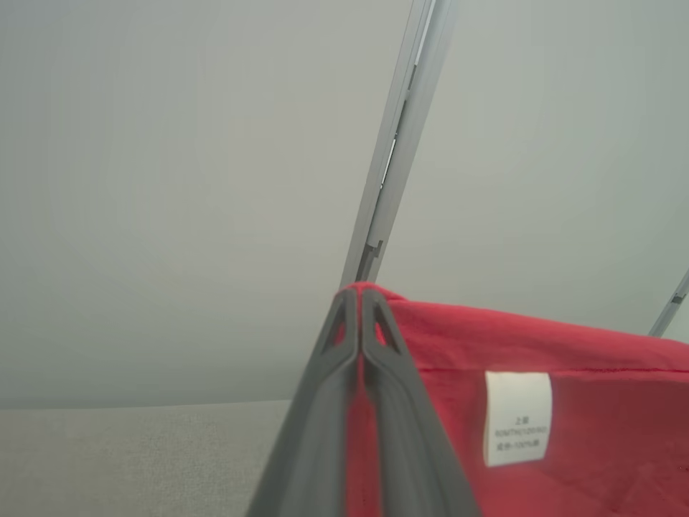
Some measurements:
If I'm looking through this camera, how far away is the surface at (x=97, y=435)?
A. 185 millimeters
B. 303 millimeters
B. 303 millimeters
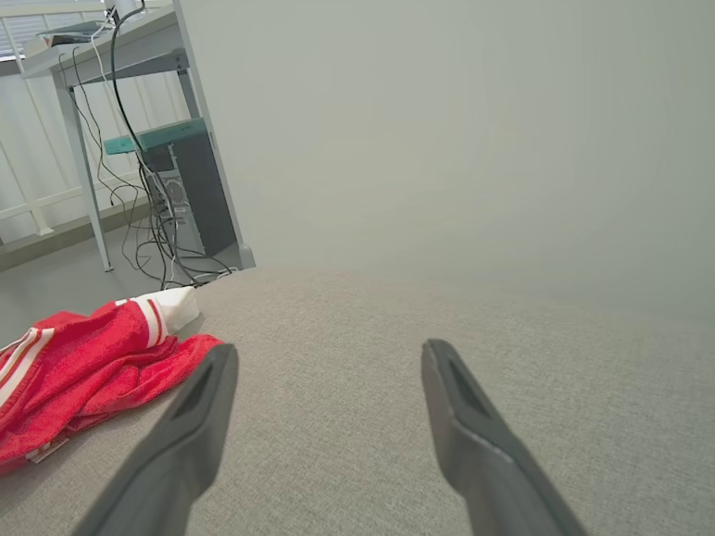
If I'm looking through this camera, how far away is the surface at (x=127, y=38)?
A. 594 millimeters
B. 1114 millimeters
B. 1114 millimeters
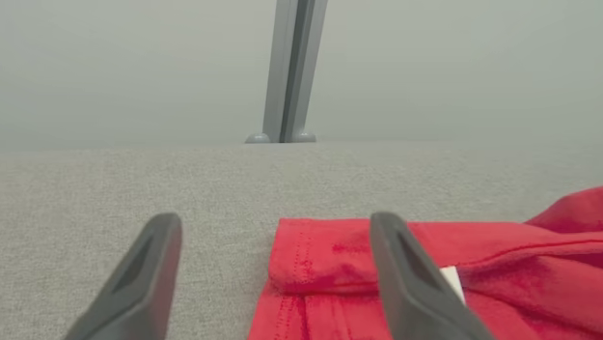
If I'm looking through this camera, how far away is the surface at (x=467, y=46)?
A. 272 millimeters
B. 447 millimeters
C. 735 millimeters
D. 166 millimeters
C. 735 millimeters
